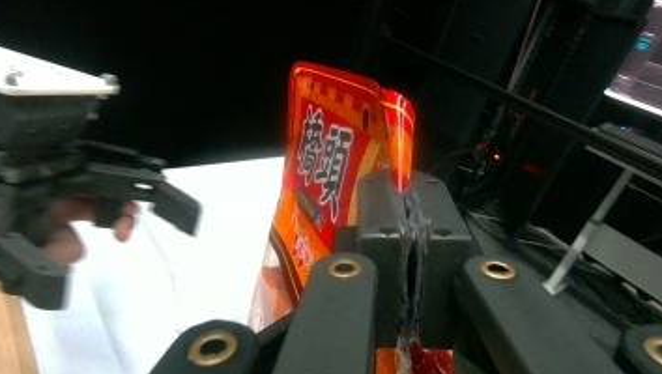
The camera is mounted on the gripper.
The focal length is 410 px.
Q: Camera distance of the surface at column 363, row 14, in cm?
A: About 144.4 cm from the camera.
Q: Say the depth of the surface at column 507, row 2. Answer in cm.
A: I'd estimate 145.9 cm.
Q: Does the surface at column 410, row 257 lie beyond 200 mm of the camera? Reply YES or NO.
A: NO
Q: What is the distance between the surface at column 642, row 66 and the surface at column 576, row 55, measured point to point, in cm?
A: Roughly 44.3 cm.
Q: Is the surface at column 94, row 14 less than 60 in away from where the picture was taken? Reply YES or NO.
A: YES
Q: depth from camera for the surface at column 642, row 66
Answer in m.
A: Around 1.350 m.
